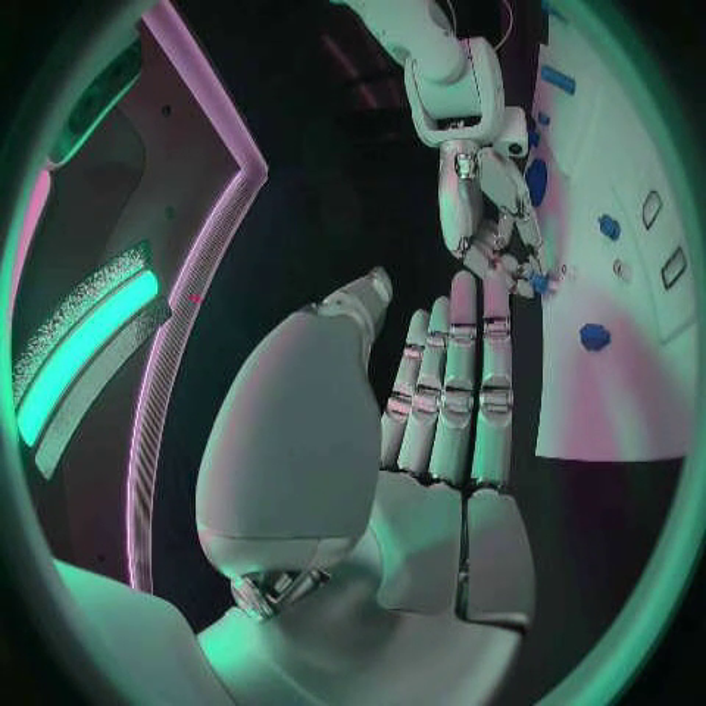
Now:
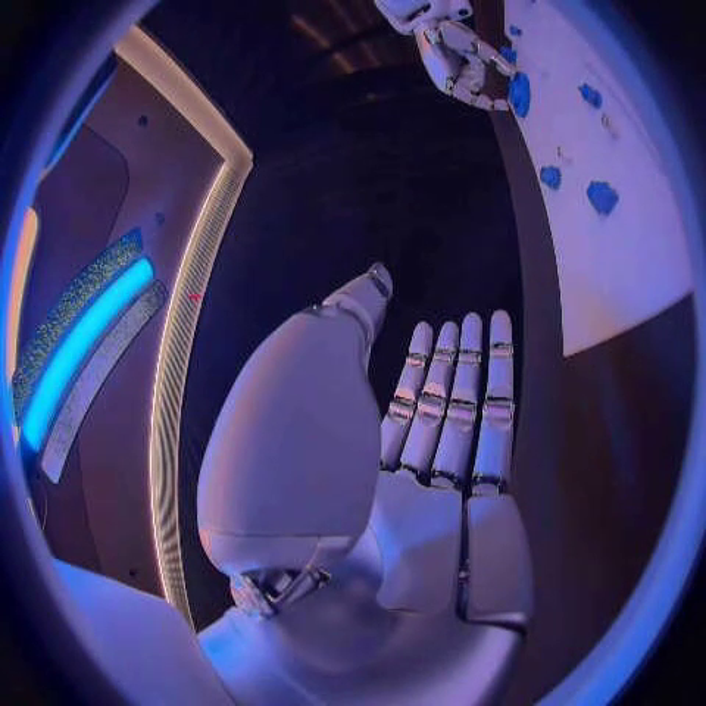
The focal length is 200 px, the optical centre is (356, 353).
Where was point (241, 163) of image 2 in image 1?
[256, 175]
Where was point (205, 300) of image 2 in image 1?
[204, 303]
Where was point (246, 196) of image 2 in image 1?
[256, 209]
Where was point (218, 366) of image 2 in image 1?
[210, 376]
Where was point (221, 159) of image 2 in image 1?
[237, 167]
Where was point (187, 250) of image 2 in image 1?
[192, 252]
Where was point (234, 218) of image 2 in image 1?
[242, 229]
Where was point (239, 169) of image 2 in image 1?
[252, 180]
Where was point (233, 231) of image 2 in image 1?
[239, 242]
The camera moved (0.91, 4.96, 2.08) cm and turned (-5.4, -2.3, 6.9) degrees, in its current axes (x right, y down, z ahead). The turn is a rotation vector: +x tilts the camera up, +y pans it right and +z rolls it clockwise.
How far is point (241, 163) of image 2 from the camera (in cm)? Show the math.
Match in image 1: (256, 175)
Lens distortion: too large to triangulate
Depth by eye ≈ 131.1 cm
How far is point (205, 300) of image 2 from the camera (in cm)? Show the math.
Match in image 1: (204, 303)
Lens distortion: too large to triangulate
Depth by eye ≈ 126.7 cm
